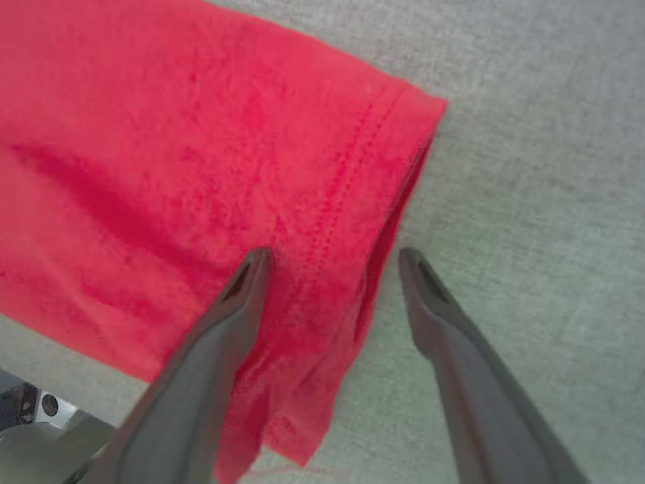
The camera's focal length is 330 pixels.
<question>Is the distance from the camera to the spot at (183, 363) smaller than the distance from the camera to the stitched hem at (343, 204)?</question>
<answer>yes</answer>
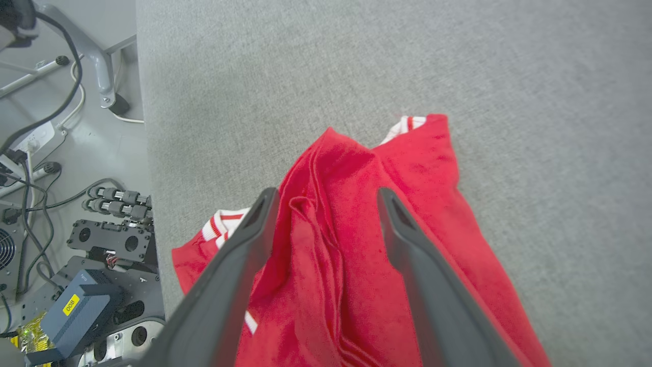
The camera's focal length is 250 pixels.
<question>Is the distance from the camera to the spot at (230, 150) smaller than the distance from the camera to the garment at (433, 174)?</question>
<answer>no</answer>
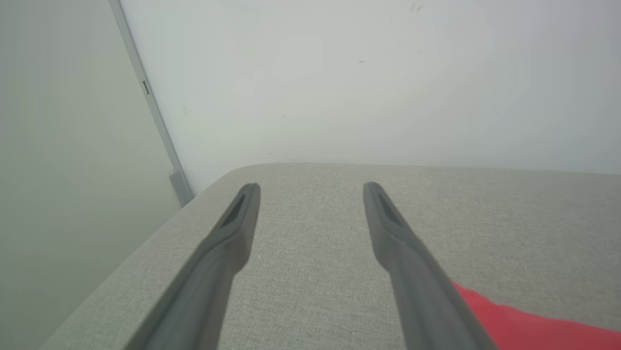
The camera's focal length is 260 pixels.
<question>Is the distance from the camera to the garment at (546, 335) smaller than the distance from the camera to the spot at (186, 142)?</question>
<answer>yes</answer>
